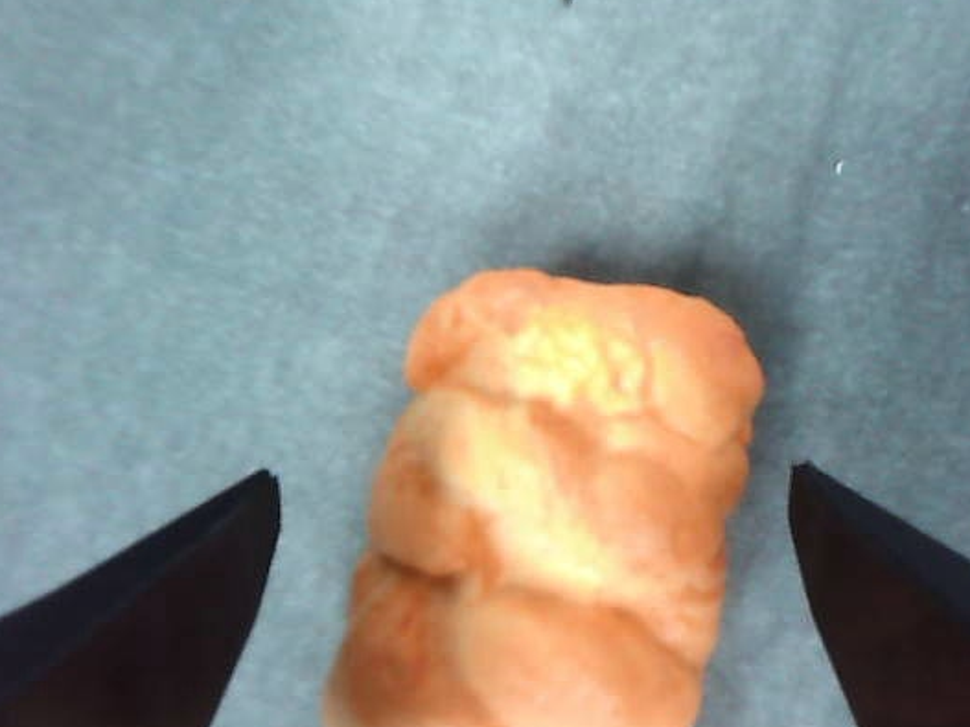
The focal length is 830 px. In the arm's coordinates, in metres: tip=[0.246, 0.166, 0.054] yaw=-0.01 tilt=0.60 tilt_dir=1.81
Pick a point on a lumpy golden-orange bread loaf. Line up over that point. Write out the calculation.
Lumpy golden-orange bread loaf: at (558, 508)
Going straight down, the gripper lands at: (540, 494)
Offset right in the image ≈ 0.004 m
Offset up in the image ≈ -0.001 m
Image right, in the arm's axes = (cos(yaw), sin(yaw)) = (cos(-0.01), sin(-0.01)) = (1.000, -0.010)
Image up, in the arm's axes = (-sin(yaw), cos(yaw)) = (0.010, 1.000)
Move = offset right × image right + offset up × image up = 0.004 × (1.000, -0.010) + (-0.001) × (0.010, 1.000) = (0.004, -0.001) m
Goal = tip + move = (0.246, 0.166) + (0.004, -0.001) = (0.250, 0.165) m
Distance to move = √(0.004² + (-0.001)²) = 0.004 m
Lined up already (within 0.02 m)? 0.004 < 0.02, so yes
